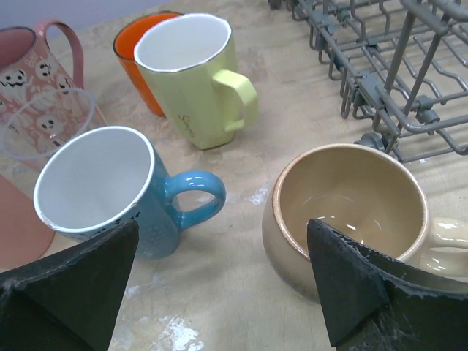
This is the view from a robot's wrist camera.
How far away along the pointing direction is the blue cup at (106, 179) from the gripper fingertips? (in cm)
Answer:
about 7.4cm
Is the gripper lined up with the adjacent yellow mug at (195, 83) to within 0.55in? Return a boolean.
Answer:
false
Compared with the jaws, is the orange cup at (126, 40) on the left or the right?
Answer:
left
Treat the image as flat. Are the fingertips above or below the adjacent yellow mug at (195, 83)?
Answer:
below
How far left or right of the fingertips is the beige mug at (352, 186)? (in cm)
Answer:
right 9.1cm
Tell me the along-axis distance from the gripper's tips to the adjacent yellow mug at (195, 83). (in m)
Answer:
about 0.125m
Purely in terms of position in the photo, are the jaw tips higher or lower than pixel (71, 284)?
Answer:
higher
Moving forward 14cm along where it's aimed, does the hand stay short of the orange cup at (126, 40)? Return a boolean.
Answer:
true
